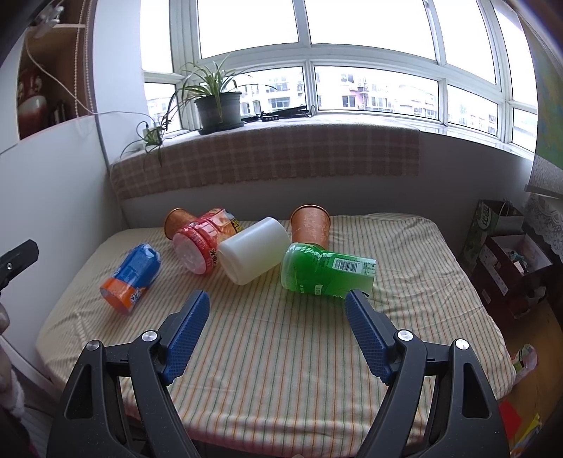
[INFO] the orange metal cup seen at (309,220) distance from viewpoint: 33.7 centimetres
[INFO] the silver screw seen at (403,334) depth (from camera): 6.9 centimetres
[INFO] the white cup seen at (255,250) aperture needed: 6.7 centimetres
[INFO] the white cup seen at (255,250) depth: 29.3 centimetres
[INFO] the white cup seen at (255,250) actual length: 10.7 centimetres
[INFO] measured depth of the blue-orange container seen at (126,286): 26.4 centimetres
